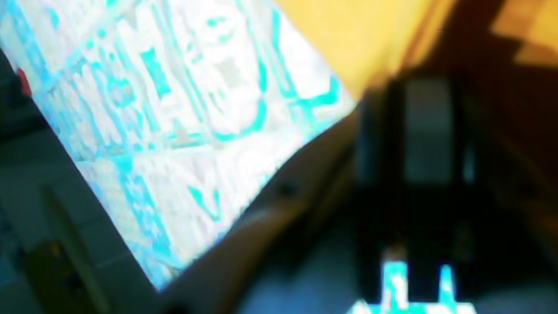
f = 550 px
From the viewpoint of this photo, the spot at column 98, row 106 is 489 mm away.
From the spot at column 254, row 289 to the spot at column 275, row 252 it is 7 mm.
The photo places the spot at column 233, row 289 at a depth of 70 mm.
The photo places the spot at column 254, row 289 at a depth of 70 mm.
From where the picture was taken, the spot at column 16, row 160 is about 2733 mm away.
